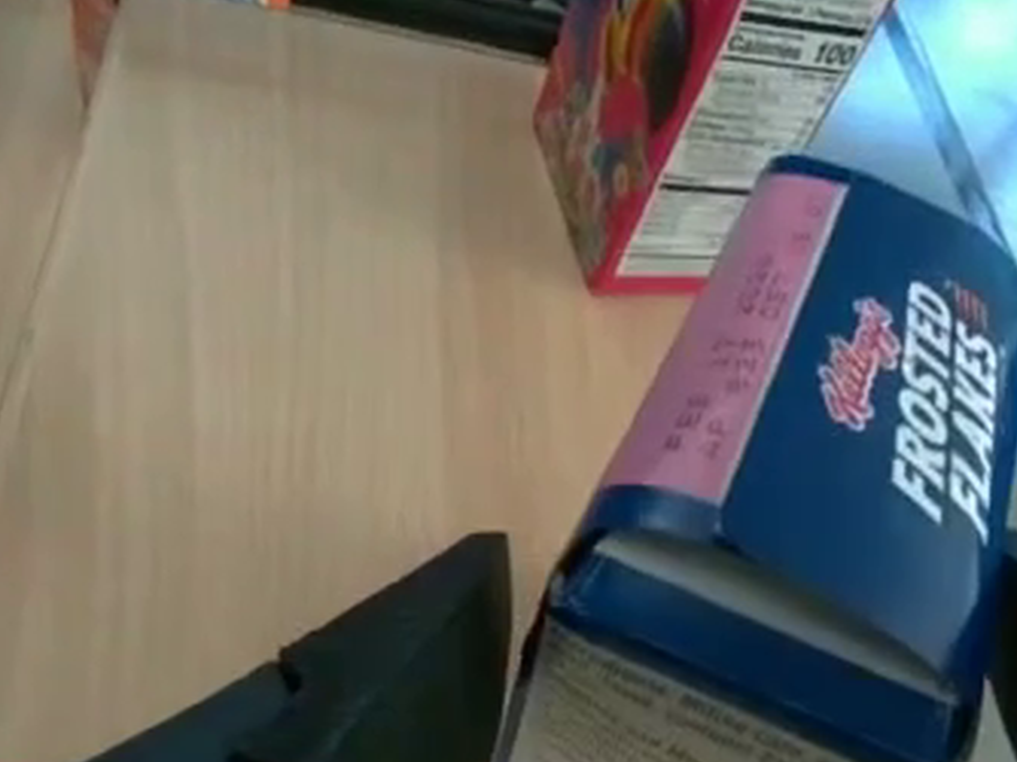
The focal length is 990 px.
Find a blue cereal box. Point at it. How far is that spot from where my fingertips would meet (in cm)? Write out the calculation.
Where the fingertips would meet: pixel (756, 570), depth ≈ 10.9 cm
Blue cereal box: pixel (747, 687), depth ≈ 8.7 cm
Forward = object depth - fingertip depth = 8.7 - 10.9 = -2.2 cm
Right of the fingertips ≈ -0.3 cm
Down from the fingertips ≈ 0.7 cm
Total distance = √(forward² + right² + down²) = √((-2.2)² + (-0.3)² + 0.7²) = 2.3 cm
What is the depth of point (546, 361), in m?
0.252
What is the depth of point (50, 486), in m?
0.190
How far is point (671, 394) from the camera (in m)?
0.102
